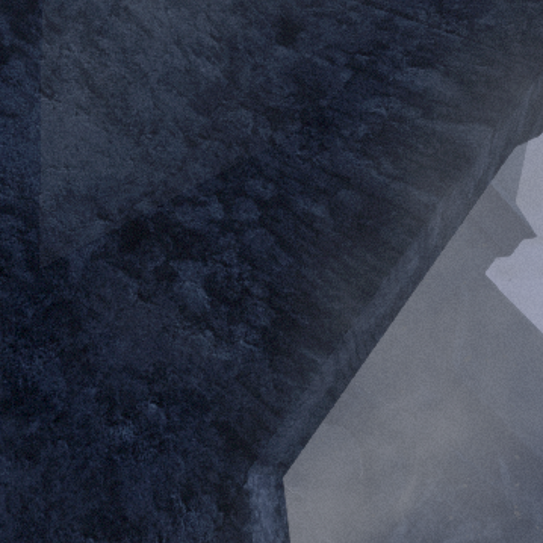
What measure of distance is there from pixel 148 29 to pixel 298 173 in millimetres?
1220

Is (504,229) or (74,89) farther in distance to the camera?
(504,229)

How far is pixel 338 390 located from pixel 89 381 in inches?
47.6

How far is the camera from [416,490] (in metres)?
14.2

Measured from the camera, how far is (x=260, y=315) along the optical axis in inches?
87.3

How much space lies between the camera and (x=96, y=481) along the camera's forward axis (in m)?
2.07

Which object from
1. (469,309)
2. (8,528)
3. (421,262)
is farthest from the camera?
(469,309)

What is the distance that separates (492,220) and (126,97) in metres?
22.4

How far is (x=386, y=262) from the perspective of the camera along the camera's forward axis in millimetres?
2155

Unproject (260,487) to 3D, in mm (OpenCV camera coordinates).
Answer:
(-47, 928, 2100)

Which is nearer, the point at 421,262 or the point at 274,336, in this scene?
the point at 274,336

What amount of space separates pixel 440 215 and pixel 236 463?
4.79ft

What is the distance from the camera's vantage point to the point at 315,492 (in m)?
19.5

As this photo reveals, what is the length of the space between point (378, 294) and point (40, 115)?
199 centimetres

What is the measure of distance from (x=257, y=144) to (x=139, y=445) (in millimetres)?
1600

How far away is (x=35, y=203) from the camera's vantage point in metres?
2.56

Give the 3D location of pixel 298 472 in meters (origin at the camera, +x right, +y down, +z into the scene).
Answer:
(1.09, 8.15, 19.85)

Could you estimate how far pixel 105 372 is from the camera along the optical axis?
225 cm

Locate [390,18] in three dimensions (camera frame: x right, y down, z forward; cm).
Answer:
(67, -142, 270)

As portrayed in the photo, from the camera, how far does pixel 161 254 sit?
245cm

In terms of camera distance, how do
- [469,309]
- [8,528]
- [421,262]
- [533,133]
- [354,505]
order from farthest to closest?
[469,309] → [354,505] → [533,133] → [421,262] → [8,528]

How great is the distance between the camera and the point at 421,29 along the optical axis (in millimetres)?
2613

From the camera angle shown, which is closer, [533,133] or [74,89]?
[74,89]
